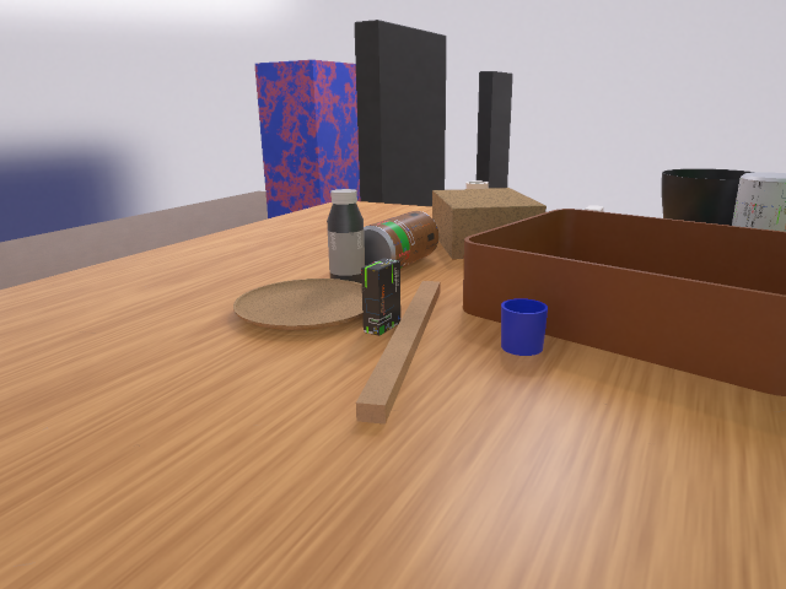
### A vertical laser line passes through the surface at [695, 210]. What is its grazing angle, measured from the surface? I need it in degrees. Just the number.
10

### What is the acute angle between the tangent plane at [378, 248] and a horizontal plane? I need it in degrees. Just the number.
90

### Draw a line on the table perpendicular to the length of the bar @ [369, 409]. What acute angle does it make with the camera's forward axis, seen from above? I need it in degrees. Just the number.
78

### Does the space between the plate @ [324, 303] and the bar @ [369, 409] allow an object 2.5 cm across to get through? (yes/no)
yes

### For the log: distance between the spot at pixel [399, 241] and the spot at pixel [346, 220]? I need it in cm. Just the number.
7.7

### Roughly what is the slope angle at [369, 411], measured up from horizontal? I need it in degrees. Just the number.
90

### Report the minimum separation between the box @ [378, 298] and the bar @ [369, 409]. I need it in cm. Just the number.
0.6

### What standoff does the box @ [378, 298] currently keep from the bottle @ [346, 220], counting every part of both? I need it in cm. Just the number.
11.7

